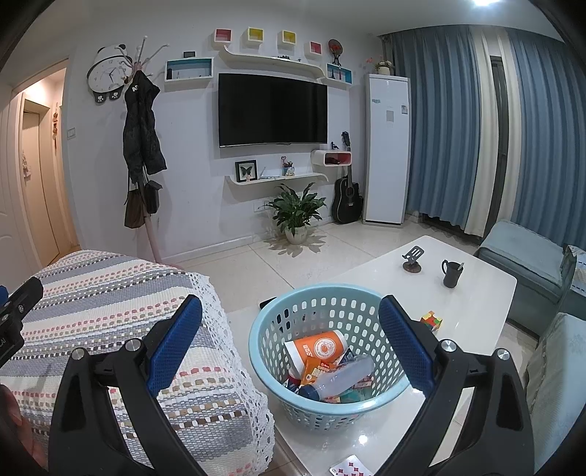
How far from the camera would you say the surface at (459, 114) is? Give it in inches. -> 64.3 inches from the camera.
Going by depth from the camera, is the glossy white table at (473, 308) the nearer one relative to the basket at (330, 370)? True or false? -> false
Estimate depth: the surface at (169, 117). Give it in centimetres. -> It's about 135.2 centimetres away.
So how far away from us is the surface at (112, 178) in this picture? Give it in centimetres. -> It's roughly 126.2 centimetres from the lens.
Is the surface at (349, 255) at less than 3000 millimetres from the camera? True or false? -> true
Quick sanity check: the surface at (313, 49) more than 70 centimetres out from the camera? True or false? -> true
